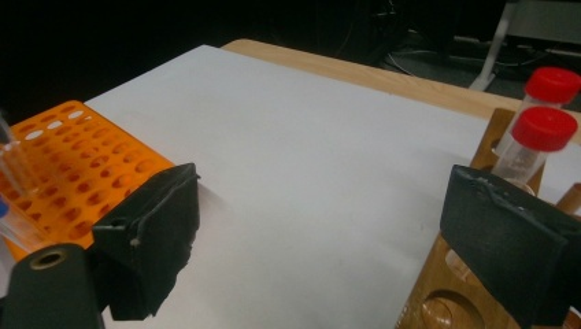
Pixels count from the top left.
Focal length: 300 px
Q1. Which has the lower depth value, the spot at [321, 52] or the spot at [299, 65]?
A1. spot at [299, 65]

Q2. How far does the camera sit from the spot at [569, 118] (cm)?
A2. 12.9

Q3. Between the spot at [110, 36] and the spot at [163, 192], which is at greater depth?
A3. spot at [110, 36]

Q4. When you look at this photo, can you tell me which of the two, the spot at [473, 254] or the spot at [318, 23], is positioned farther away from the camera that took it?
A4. spot at [318, 23]

